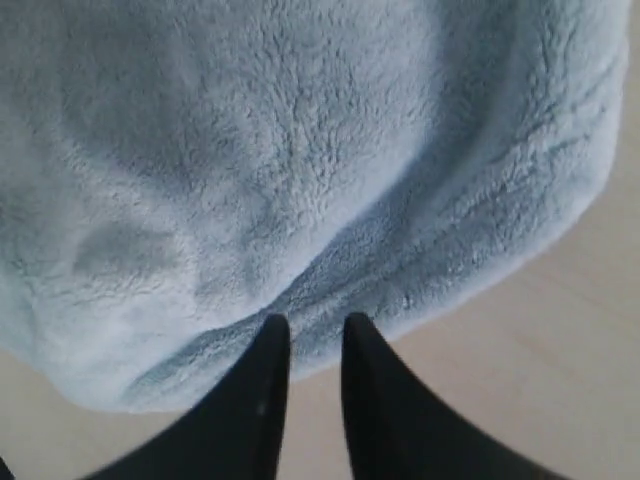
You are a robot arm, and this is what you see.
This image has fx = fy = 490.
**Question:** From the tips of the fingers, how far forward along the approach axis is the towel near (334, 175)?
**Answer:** Still 5.8 centimetres.

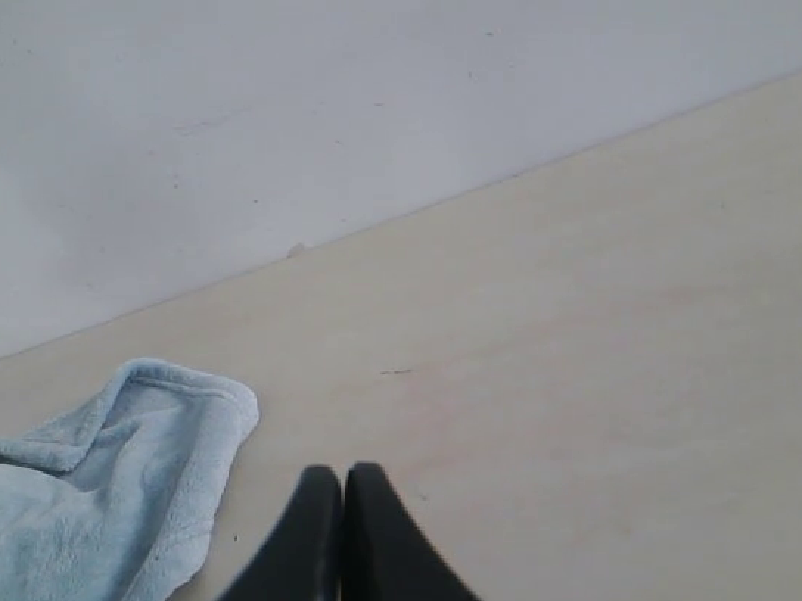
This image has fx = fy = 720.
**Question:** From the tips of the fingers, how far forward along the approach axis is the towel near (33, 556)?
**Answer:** Still 28.9 centimetres.

